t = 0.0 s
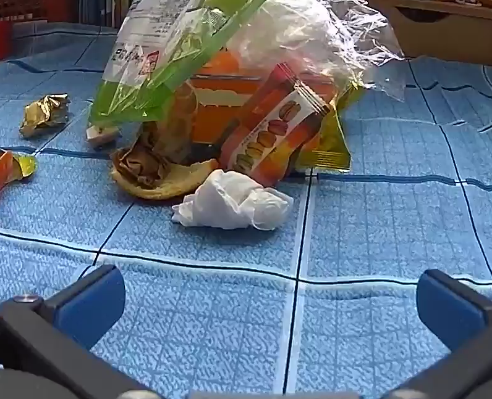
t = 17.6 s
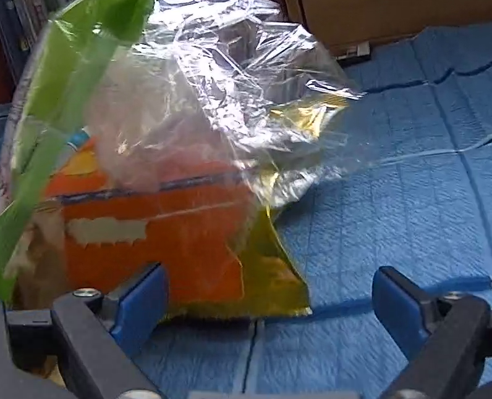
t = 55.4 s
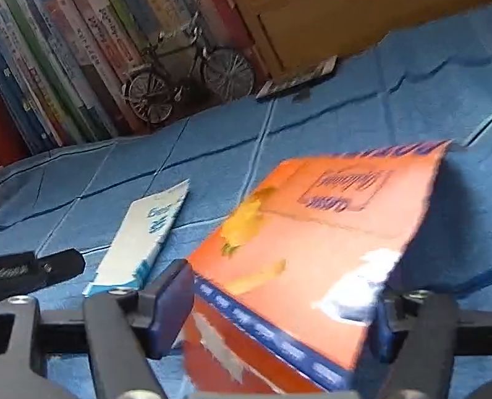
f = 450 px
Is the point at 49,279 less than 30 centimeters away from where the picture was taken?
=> yes
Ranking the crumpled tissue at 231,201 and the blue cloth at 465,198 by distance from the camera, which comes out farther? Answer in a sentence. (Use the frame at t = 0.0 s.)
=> Comparing the crumpled tissue at 231,201 with the blue cloth at 465,198, the object at greater depth is the blue cloth.
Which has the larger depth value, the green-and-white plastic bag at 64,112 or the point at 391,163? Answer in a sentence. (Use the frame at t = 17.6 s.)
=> From the camera's viewpoint, the farther of the green-and-white plastic bag at 64,112 and the point at 391,163 is the point at 391,163.
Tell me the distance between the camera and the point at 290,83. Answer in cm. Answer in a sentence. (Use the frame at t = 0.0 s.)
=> The camera sees the point at 290,83 at a depth of 27.5 centimeters.
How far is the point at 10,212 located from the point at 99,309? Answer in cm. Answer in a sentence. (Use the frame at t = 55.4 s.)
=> A string stretched from the point at 10,212 to the point at 99,309 would measure 53.0 centimeters.
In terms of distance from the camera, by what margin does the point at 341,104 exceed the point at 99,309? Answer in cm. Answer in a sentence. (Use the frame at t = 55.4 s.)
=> Relative to the point at 99,309, the point at 341,104 is further back by 27.8 centimeters.
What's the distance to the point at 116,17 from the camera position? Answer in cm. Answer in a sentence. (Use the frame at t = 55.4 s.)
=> Looking through the camera, the point at 116,17 is about 51.0 centimeters away.
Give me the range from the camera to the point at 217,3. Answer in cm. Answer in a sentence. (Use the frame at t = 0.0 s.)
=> Relative to the camera, the point at 217,3 sits at a depth of 29.3 centimeters.
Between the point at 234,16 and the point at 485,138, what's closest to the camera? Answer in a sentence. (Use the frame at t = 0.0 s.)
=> Between the point at 234,16 and the point at 485,138, the one closer to the camera is the point at 234,16.
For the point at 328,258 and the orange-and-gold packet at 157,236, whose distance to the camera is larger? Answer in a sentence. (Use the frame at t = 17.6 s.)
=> Between the point at 328,258 and the orange-and-gold packet at 157,236, the more distant from the lens is the point at 328,258.
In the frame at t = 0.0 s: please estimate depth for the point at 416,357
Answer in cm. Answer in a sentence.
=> The point at 416,357 has a depth from the camera of 18.8 centimeters.
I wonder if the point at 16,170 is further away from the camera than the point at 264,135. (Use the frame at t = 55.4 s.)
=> yes
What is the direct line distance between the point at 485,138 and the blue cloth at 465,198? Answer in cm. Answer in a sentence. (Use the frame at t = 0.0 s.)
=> The actual distance between the point at 485,138 and the blue cloth at 465,198 is close to 10.6 centimeters.
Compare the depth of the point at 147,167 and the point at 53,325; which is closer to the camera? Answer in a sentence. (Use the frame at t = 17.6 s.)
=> Between the point at 147,167 and the point at 53,325, the one more in the foreground is the point at 53,325.
